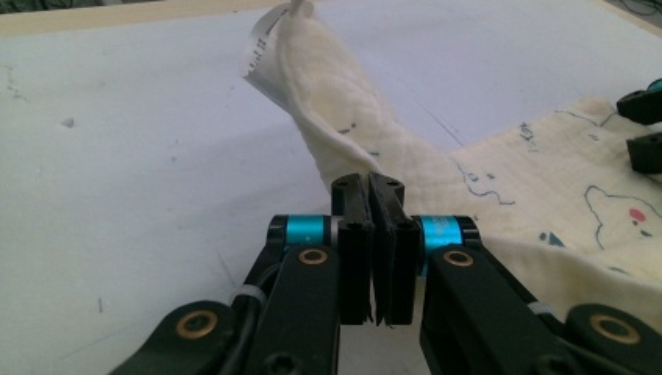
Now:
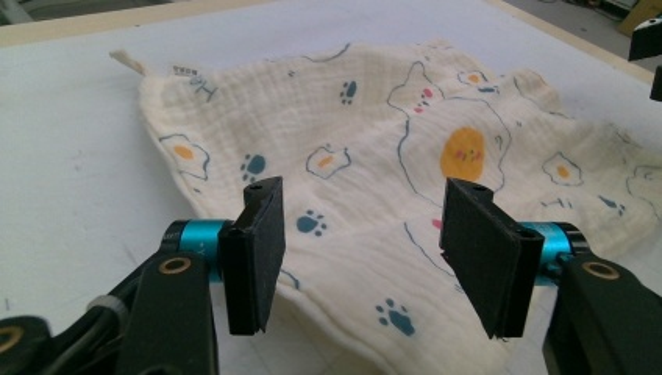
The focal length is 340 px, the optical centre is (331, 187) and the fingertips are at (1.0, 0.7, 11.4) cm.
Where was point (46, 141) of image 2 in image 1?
[144, 126]
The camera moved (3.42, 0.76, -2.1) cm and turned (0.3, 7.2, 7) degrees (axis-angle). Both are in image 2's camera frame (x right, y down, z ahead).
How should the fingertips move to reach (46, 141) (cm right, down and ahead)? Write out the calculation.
Same point in image 1: (144, 126)
Lens distortion: small, but there's too little parallax to triangulate reliably
Estimated depth ≈ 18.4 cm
Right of the camera ≈ -15.6 cm
Down from the camera ≈ -2.5 cm
Offset = (right, down, depth) − fingertips = (-15.6, -2.5, 18.4) − (1.0, 0.7, 11.4) = (-16.6, -3.2, 7.0) cm
Would the fingertips close on that exact spot? no
